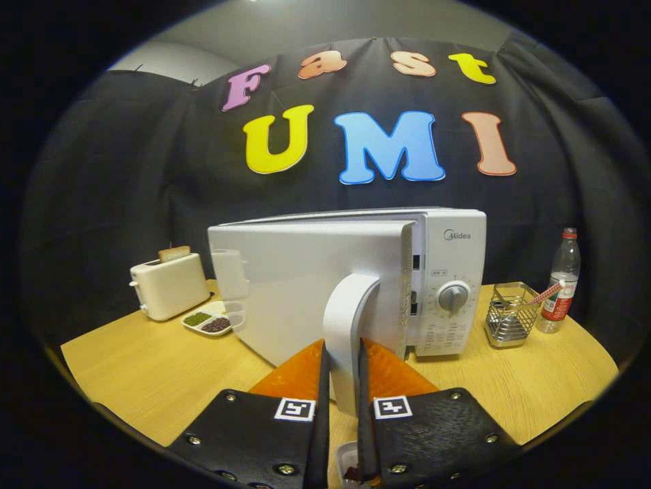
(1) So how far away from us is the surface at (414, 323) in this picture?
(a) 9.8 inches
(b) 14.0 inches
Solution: a
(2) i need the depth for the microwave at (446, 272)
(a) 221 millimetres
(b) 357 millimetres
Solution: a
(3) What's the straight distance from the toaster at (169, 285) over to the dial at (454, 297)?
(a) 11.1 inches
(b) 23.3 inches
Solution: b
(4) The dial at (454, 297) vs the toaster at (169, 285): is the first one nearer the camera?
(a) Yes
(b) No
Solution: a
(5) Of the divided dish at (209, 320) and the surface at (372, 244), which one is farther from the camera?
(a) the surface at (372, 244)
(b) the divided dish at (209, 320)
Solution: b
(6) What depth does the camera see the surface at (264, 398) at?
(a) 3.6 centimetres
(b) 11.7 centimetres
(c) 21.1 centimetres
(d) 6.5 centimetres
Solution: d
